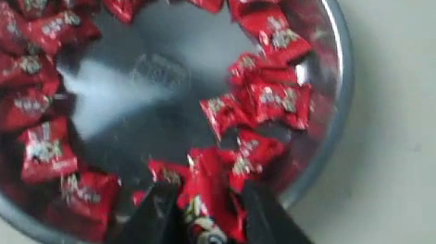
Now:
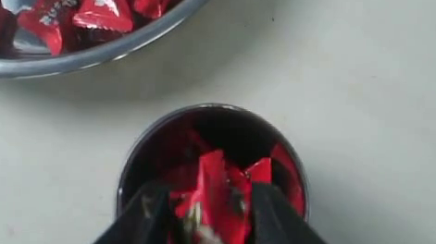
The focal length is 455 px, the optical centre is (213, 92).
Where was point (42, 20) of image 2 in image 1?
hidden
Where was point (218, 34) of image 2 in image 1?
[300, 210]
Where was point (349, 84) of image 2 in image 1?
out of view
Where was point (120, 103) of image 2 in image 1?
out of view
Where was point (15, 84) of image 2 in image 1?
out of view
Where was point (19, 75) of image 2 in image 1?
out of view
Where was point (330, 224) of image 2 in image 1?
out of view
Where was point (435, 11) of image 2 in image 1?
out of view
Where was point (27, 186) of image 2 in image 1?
out of view
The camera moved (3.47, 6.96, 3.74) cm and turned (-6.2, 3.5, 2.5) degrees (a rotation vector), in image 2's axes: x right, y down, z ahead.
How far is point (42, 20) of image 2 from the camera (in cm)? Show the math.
In image 1: hidden, so can't triangulate
Depth ≈ 21.0 cm
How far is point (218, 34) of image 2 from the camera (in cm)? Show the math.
In image 1: (300, 210)
Lens distortion: small
Corrected for the turn = (300, 210) rotated by (6.2, -3.5, -2.5) degrees = (274, 155)
Shift in y = 155 − 34 = 121 px
Pixels from centre = 155 − 92 = 63 px
Depth = (focal length × move down − pixels from centre × move ahead) ÷ shift = (455 × 6.96 − 63 × 3.74) ÷ 121 = (3166.8 − 235.62) ÷ 121 = 2931.18 ÷ 121 = 24.2 cm
